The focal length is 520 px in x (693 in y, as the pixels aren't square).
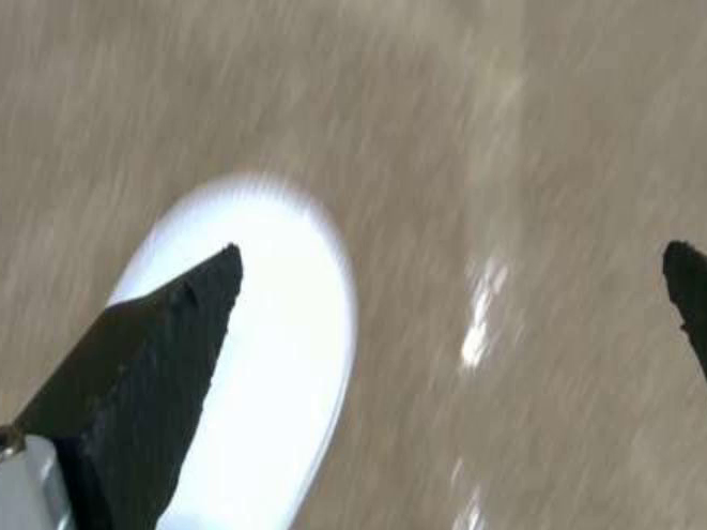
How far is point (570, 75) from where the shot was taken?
1.439ft

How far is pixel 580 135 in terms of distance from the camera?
0.417m

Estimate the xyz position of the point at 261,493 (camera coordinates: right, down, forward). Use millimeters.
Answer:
(-40, 77, 240)

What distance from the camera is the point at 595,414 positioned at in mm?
328

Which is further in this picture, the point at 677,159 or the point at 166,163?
the point at 677,159

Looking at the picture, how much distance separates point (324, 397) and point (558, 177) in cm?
23.6

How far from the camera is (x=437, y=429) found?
11.30 inches

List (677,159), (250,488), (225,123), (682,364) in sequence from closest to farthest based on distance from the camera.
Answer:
(250,488)
(225,123)
(682,364)
(677,159)

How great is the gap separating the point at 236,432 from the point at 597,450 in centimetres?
22.5

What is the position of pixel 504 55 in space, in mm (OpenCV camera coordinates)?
(124, -129, 413)

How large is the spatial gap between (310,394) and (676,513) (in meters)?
0.257

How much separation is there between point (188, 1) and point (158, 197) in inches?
4.03

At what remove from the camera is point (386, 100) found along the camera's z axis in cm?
35.2

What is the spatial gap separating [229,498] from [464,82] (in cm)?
27.2

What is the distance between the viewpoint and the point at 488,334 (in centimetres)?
32.0

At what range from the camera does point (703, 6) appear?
582 millimetres

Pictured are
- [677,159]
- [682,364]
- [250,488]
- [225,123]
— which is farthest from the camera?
[677,159]

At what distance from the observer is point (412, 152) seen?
34.5 centimetres

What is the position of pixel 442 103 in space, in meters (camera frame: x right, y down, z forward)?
(0.065, -0.088, 0.371)

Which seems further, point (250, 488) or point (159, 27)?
point (159, 27)

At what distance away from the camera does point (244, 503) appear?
0.774 feet

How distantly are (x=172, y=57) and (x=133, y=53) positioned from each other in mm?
20

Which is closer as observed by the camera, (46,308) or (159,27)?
(46,308)
